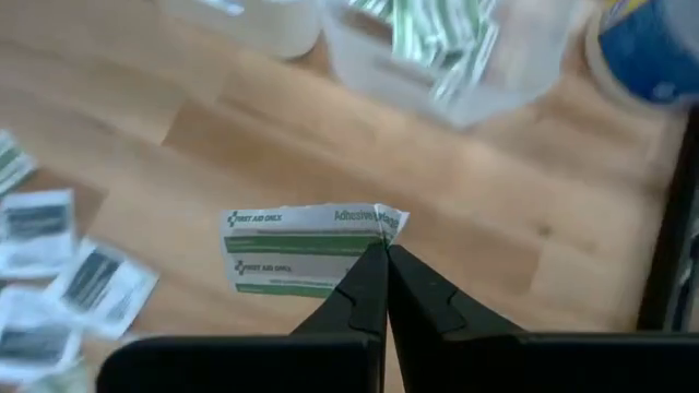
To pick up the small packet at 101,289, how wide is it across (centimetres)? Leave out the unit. 5.5
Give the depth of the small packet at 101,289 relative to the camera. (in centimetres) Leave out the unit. 23.1
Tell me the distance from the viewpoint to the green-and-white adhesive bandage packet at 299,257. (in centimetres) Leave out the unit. 12.6
